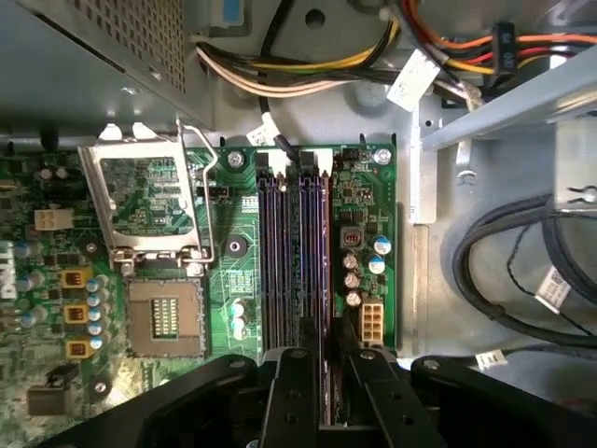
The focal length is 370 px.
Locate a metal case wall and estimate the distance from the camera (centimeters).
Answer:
[414,178], 18.7 centimeters

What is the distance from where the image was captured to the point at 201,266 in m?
0.186

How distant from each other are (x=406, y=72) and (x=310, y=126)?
0.056 metres

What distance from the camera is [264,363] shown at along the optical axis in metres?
0.115

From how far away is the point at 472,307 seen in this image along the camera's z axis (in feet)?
0.656

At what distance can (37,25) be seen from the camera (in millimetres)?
72

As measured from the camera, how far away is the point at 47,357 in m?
0.195

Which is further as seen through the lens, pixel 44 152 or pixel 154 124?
pixel 44 152

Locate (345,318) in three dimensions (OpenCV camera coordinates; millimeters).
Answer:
(21, 41, 169)

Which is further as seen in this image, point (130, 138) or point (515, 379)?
point (515, 379)

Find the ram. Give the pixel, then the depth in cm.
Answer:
[327,308], 17.1 cm

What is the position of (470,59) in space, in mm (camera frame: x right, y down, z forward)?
(72, -71, 153)

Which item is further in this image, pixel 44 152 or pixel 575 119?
pixel 44 152

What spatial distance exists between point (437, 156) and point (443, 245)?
0.154ft

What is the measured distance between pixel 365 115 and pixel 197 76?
0.084 meters

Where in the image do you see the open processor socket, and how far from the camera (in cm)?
(166, 316), 19.0 cm

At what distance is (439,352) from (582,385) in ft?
0.258

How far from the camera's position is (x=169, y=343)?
0.190 metres

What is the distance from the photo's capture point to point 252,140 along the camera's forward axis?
189 millimetres

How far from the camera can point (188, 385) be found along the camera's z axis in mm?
96
